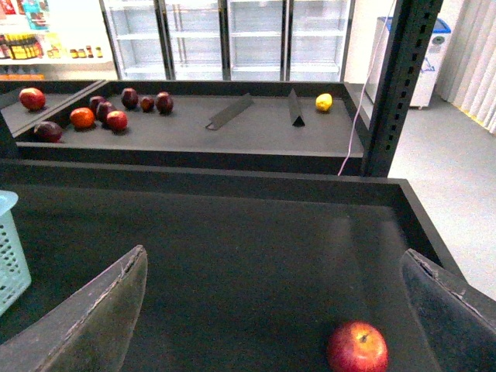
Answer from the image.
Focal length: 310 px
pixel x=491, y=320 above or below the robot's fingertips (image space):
Below
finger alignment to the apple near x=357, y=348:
Right: 13.9cm / down: 32.1cm
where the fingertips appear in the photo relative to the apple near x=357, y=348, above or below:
Above
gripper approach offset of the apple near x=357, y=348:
17.4cm
